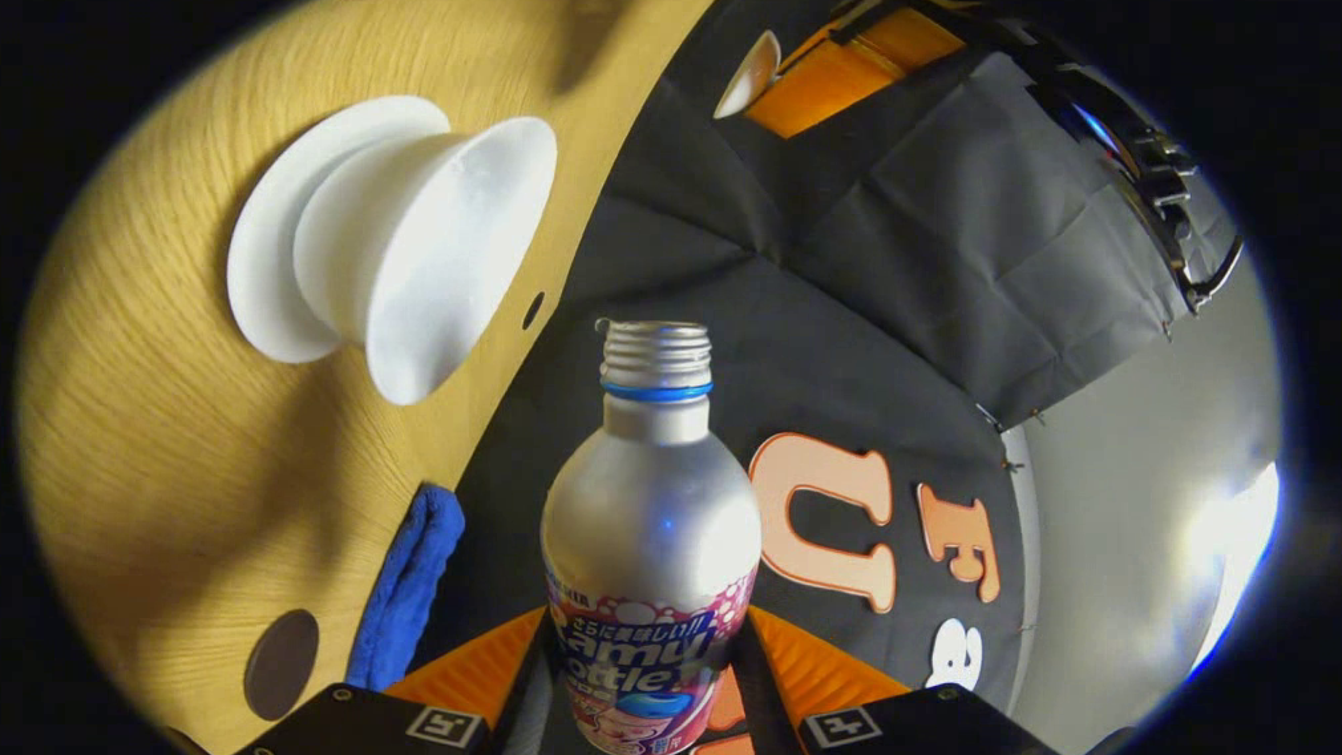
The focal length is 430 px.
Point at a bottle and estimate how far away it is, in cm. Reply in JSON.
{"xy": [651, 536], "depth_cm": 9.2}
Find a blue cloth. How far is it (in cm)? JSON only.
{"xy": [400, 589], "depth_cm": 30.4}
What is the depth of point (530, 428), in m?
0.582
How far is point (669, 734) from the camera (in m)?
0.116
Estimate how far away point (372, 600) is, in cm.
28.1
